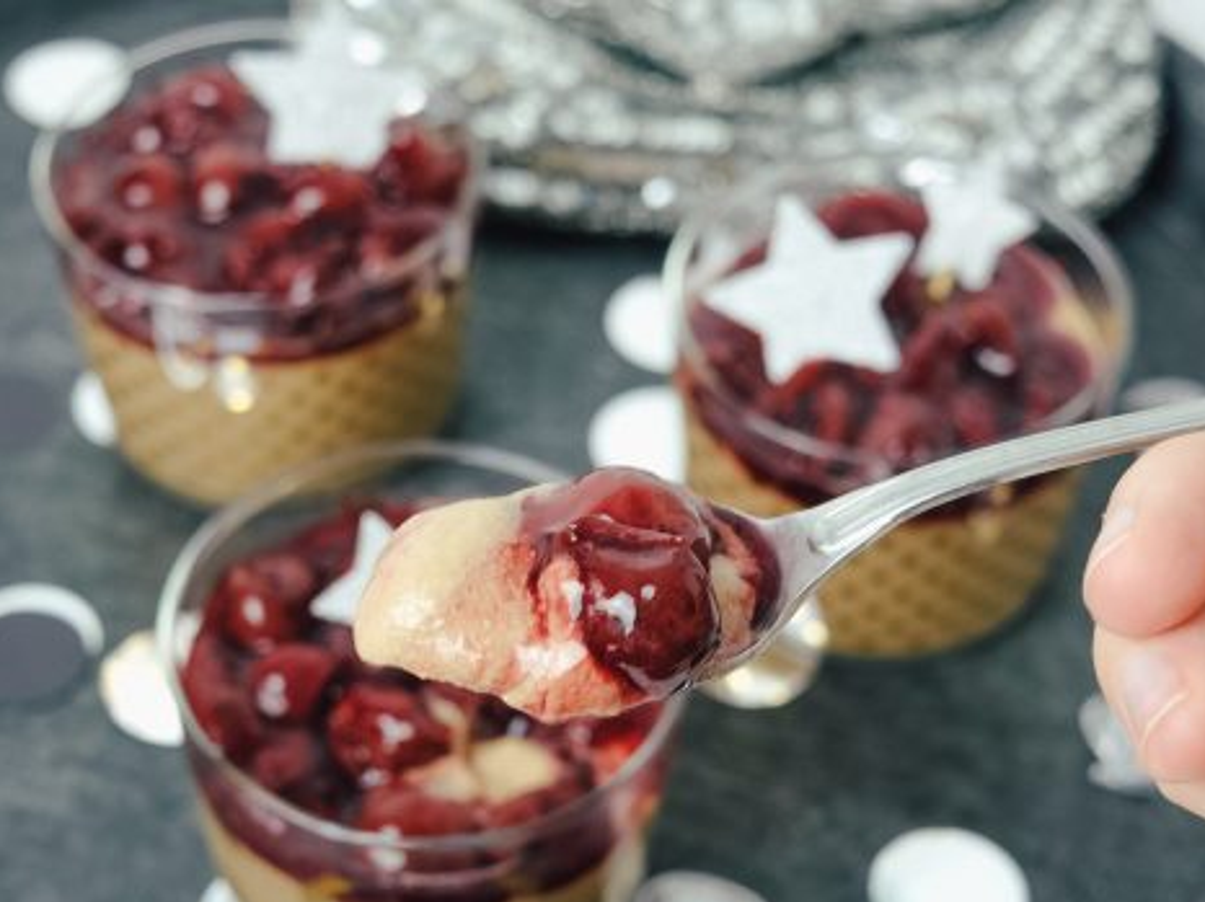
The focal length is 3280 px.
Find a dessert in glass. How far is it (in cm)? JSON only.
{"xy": [391, 763], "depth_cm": 46.5}
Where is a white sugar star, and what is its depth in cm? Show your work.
Pixel: (815, 295)
Edge pixels: (712, 288), (880, 298)
Size in the image = √((880 - 712)² + (298 - 288)²) = 168 px
Real size ≈ 2.7 cm
Distance from the camera = focal length · real size / size in the image = 3280 · 2.7 / 168 = 52.7 cm
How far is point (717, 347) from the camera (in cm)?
54.1
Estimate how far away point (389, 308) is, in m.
0.545
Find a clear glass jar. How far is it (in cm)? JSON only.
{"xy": [402, 882], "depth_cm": 45.8}
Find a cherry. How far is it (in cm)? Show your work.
Pixel: (383, 732)
Edge pixels: (327, 727), (448, 737)
Size in the image = √((448 - 327)² + (737 - 727)²) = 121 px
Real size ≈ 1.7 cm
Distance from the camera = focal length · real size / size in the image = 3280 · 1.7 / 121 = 46.1 cm
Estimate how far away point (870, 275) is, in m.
0.537
